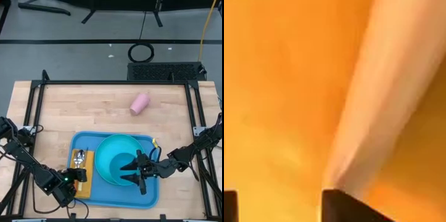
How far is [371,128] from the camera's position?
4.30 inches

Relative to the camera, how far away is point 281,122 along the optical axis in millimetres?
130

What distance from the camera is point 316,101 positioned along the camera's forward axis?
0.12 m

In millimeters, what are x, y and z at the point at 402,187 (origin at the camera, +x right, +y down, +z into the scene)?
(16, 19, 123)

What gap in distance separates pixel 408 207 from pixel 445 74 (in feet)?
0.13

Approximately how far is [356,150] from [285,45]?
3.0 centimetres

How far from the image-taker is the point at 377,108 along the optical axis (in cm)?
10.6

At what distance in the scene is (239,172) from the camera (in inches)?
5.94

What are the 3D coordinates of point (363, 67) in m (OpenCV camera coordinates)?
(0.005, -0.009, 0.103)

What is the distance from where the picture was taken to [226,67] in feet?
0.42

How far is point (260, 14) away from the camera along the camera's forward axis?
11.2 cm

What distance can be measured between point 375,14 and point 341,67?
1.8 centimetres

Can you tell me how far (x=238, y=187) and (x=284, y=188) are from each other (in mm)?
19

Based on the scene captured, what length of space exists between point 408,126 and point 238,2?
4.9 centimetres

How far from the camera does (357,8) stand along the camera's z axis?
99mm

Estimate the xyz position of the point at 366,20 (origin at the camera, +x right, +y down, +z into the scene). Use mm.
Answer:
(6, -18, 100)

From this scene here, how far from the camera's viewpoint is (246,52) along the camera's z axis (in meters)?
0.12
